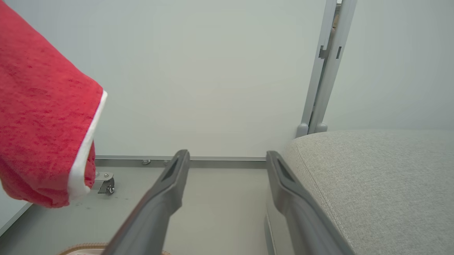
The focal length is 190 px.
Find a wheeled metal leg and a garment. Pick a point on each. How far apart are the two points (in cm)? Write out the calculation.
Wheeled metal leg: at (105, 182), depth ≈ 72.0 cm
Garment: at (37, 100), depth ≈ 14.0 cm
Gap across the image ≈ 35.4 cm
Depth gap = 72.0 − 14.0 = 58.0 cm
Distance = √(gap across the image² + depth gap²) = √(35.4² + 58.0²) = 67.9 cm
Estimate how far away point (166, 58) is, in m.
0.613
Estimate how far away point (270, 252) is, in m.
0.543
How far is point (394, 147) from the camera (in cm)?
35.0
